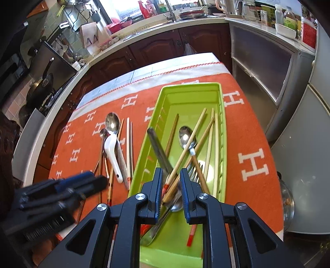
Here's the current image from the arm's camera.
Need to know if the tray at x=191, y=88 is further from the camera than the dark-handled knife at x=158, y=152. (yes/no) Yes.
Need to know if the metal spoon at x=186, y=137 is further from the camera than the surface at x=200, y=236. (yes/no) Yes.
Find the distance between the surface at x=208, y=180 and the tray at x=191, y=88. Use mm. 176 millimeters.
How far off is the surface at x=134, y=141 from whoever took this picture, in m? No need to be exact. 0.26 meters.
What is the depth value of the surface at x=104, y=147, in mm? 252 millimeters.
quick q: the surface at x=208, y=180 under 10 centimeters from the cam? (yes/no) No.
